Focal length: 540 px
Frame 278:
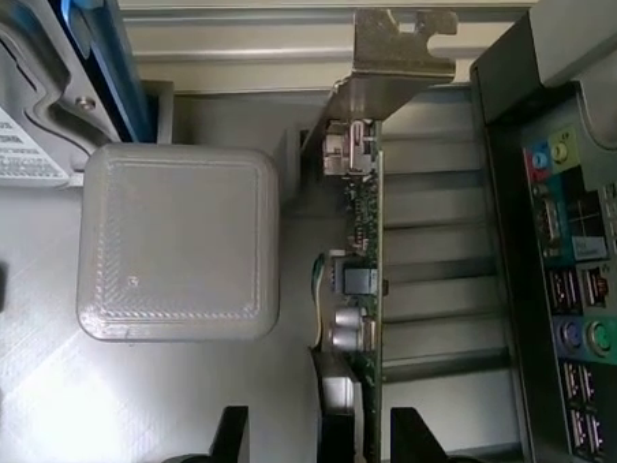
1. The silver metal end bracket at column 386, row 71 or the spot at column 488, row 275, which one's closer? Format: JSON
{"value": "silver metal end bracket at column 386, row 71"}
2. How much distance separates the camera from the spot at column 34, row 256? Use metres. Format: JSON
{"value_m": 0.197}
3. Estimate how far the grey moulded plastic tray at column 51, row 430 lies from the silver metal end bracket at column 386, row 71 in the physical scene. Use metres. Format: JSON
{"value_m": 0.174}
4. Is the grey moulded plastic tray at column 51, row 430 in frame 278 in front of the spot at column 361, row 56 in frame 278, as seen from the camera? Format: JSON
{"value": false}
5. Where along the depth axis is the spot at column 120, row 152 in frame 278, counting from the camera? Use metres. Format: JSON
{"value_m": 0.074}
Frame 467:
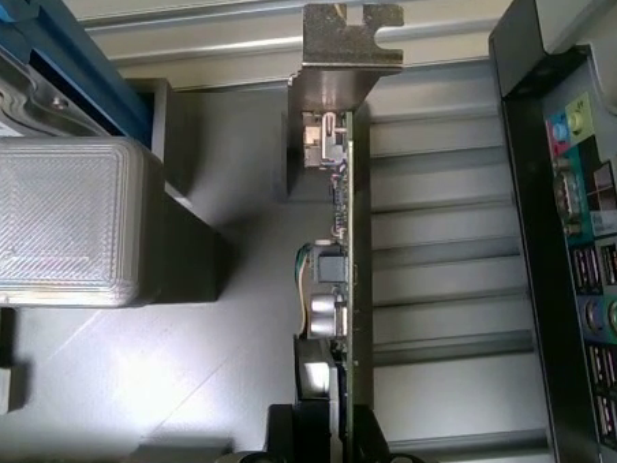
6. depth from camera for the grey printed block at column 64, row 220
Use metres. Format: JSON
{"value_m": 0.082}
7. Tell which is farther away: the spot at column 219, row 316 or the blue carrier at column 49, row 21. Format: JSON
{"value": "spot at column 219, row 316"}
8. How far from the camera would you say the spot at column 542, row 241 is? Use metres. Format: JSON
{"value_m": 0.214}
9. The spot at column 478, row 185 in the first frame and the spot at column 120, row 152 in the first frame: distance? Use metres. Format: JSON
{"value_m": 0.198}
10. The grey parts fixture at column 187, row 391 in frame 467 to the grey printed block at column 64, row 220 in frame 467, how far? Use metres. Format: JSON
{"value_m": 0.148}
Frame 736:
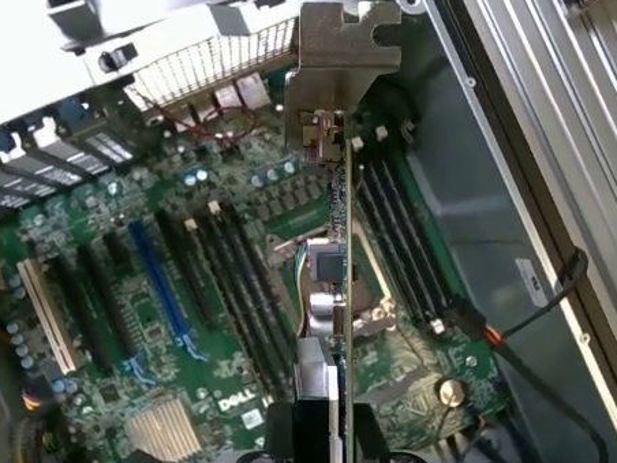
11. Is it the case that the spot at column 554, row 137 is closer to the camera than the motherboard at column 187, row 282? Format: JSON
{"value": false}
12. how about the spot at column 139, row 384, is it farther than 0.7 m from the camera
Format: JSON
{"value": false}
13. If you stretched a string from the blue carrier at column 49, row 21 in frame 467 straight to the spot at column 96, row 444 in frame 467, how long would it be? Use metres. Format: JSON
{"value_m": 0.164}
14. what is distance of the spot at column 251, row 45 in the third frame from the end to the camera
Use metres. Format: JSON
{"value_m": 0.237}
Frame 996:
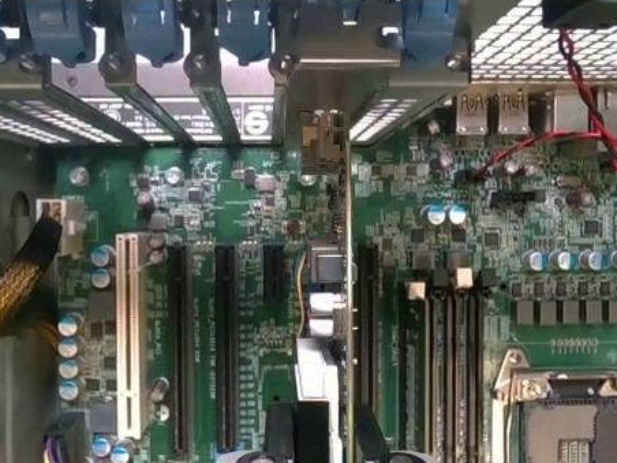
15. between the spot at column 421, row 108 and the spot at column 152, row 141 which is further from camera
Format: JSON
{"value": "spot at column 152, row 141"}
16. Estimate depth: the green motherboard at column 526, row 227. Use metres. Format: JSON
{"value_m": 0.246}
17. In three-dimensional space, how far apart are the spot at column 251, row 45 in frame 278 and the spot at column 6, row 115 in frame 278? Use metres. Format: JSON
{"value_m": 0.136}
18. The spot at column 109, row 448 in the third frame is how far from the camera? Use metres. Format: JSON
{"value_m": 0.384}
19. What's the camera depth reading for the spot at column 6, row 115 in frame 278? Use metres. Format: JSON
{"value_m": 0.121}
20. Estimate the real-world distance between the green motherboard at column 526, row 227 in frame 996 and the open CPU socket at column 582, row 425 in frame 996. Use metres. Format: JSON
{"value_m": 0.092}
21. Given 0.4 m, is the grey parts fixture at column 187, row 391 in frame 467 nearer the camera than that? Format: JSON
{"value": true}
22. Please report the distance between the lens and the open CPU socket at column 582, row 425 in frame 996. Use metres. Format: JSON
{"value_m": 0.247}
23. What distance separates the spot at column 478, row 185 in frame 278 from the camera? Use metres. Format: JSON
{"value_m": 0.243}
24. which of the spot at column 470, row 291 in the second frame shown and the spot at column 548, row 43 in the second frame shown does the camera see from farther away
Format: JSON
{"value": "spot at column 470, row 291 in the second frame shown"}
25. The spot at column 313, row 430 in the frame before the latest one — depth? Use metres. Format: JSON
{"value_m": 0.131}
